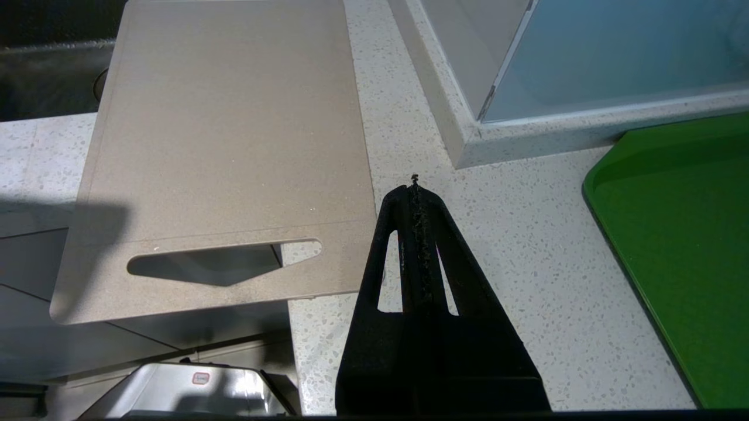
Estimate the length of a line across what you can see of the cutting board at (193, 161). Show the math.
Real size: about 25.1 cm
Opposite edges: (86, 162), (367, 160)
Size in pixels = sqrt((367 - 86)^2 + (162 - 160)^2) = 281 px
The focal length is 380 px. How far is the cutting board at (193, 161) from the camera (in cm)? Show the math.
Depth = focal length * real size / size in pixels = 380 * 25.1 / 281 = 33.9 cm
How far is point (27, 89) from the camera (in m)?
0.612
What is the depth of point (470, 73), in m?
0.319
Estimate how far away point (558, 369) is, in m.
0.273
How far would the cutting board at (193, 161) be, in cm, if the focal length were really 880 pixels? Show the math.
Depth = focal length * real size / size in pixels = 880 * 25.1 / 281 = 78.6 cm
